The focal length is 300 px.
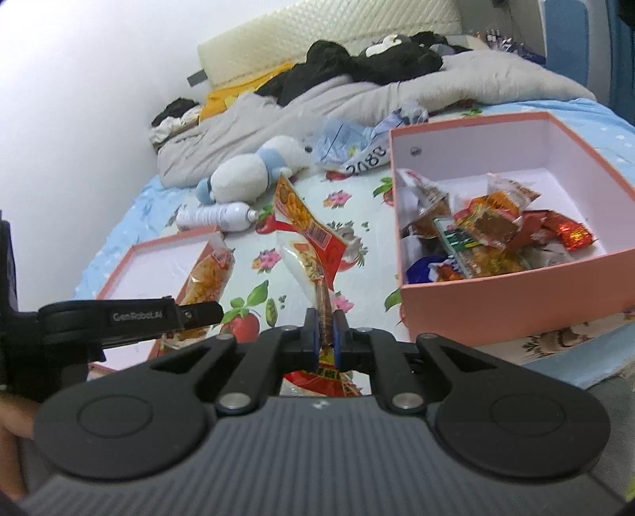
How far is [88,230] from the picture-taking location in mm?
1226

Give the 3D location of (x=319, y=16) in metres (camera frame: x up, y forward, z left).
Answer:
(1.520, 1.522, 0.021)

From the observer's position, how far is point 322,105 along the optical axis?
0.77 metres

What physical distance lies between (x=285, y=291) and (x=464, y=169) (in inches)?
15.04

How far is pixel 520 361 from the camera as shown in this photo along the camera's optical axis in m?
0.24

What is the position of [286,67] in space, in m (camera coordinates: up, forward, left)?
(1.179, 1.681, 0.241)

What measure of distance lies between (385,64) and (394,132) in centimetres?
53.7

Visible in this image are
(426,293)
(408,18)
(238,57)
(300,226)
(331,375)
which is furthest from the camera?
(238,57)

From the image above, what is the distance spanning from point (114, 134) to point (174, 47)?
87.5 centimetres

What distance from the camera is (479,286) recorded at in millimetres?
207

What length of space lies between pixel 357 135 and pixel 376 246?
32.9 cm

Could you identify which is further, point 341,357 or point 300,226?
point 300,226

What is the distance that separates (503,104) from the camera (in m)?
0.66

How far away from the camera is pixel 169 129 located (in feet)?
5.74

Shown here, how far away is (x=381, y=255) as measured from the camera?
1.414ft

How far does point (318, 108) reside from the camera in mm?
761

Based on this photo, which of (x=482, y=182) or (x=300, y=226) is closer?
(x=300, y=226)

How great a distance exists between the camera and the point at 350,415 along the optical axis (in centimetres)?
5.2

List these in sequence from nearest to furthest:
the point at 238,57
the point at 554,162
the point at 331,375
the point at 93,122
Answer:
the point at 331,375
the point at 554,162
the point at 93,122
the point at 238,57

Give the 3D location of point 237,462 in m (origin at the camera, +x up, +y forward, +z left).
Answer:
(-0.036, 0.038, 0.014)

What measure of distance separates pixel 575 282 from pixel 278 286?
393 millimetres

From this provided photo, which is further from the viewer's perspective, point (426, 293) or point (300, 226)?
point (426, 293)

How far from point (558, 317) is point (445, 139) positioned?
0.35 m
